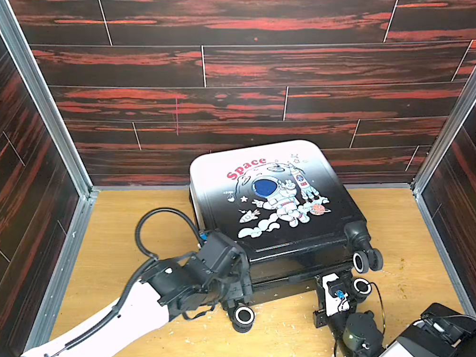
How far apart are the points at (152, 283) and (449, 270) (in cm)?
95.9
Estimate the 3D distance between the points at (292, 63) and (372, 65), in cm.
21.5
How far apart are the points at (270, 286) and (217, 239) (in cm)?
33.5
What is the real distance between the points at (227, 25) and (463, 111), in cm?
71.6
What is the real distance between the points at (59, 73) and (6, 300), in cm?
59.9
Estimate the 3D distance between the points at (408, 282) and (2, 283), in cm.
106.3
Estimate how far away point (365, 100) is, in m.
0.98
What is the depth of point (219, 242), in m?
0.56
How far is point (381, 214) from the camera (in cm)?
115.8
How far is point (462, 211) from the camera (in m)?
1.02
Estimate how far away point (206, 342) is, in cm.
88.7
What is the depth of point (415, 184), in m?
1.24
